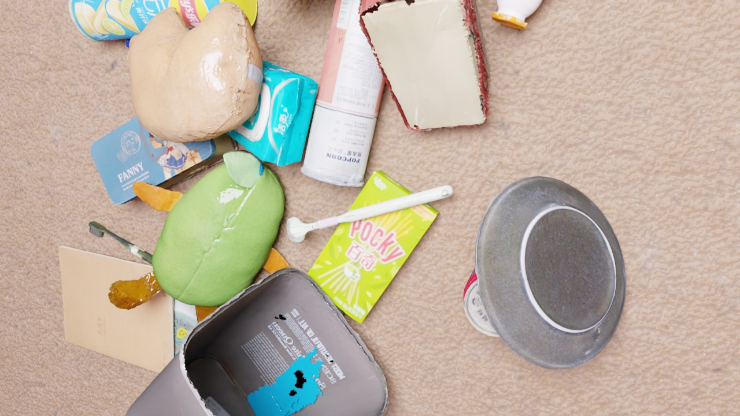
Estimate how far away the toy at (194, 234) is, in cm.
63.1
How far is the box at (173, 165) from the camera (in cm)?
65.3
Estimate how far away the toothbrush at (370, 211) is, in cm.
57.1
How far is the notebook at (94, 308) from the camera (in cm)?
73.8
